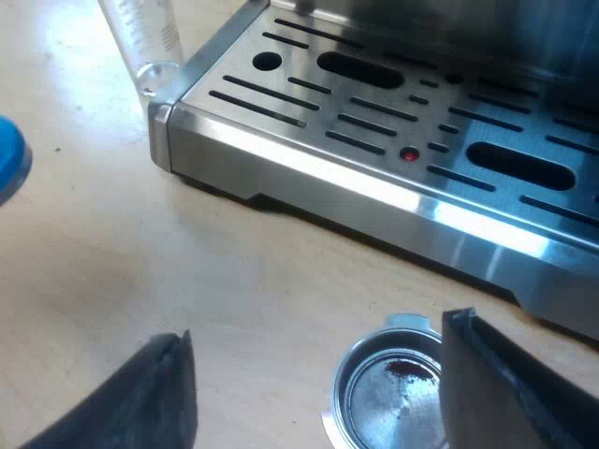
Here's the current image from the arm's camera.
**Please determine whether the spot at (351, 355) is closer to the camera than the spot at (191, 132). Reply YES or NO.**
YES

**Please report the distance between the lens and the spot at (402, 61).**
356 mm

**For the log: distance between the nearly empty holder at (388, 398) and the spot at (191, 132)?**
190 mm

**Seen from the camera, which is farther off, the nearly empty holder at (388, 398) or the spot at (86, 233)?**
the spot at (86, 233)

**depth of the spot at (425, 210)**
294 mm

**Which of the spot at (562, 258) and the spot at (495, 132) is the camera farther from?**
the spot at (495, 132)

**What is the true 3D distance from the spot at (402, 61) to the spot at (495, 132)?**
78 mm

